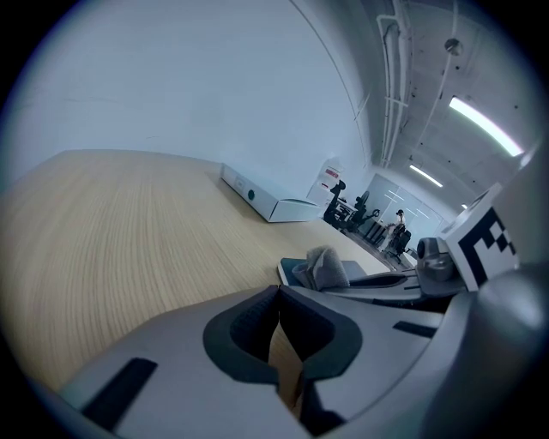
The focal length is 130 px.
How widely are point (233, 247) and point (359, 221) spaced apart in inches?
168.54

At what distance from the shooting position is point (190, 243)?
6.15 inches

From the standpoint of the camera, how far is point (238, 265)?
16.4cm

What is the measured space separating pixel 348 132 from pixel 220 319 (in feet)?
8.198

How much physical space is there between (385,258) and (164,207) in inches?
190.11

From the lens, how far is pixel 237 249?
7.45 inches

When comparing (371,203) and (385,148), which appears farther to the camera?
(371,203)

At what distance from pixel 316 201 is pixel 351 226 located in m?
1.484

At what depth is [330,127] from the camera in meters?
1.332

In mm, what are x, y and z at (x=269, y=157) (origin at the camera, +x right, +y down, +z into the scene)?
(-59, -552, 1043)

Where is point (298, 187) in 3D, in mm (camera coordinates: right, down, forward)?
(273, -438, 1610)

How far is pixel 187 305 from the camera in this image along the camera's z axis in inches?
3.66

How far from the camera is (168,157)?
0.443 metres

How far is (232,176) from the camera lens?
0.393 m

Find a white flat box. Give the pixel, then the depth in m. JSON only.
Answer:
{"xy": [262, 198], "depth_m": 0.304}

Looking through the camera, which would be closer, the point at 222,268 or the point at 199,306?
the point at 199,306

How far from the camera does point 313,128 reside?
1169 millimetres

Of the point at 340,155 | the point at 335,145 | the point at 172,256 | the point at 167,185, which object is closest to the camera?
the point at 172,256

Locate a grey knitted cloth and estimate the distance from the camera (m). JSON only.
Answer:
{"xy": [325, 267], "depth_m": 0.130}
